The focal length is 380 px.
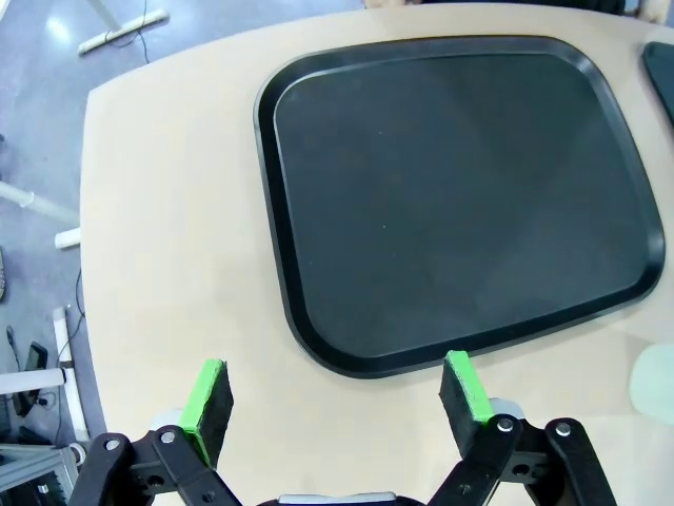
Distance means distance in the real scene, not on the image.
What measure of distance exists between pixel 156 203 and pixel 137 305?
0.09m

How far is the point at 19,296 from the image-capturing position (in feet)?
3.94

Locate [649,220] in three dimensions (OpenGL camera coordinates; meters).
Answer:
(0.294, 0.037, -0.270)

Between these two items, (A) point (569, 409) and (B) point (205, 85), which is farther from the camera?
(B) point (205, 85)

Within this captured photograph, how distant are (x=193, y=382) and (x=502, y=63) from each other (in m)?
0.39

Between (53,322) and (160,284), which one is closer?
(160,284)

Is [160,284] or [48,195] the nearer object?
[160,284]

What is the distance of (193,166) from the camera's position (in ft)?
0.98

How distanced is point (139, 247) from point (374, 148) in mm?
209

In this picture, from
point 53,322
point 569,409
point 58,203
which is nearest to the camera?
point 569,409

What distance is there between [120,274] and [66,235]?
125.7cm

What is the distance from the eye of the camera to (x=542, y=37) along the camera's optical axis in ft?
0.97

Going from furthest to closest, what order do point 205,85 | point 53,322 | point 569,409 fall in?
point 53,322 → point 205,85 → point 569,409

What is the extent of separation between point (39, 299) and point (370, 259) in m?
1.52

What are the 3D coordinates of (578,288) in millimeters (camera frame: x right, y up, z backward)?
(198, -23, -267)

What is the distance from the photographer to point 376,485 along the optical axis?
25.2 cm

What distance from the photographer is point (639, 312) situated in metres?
0.26

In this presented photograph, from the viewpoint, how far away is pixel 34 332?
1.17 metres

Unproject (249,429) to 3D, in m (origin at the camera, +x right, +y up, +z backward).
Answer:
(-0.065, -0.128, -0.263)

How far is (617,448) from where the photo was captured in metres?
0.24

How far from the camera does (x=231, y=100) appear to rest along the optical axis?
1.010 feet

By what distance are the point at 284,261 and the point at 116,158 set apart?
0.20m

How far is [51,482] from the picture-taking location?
0.90m
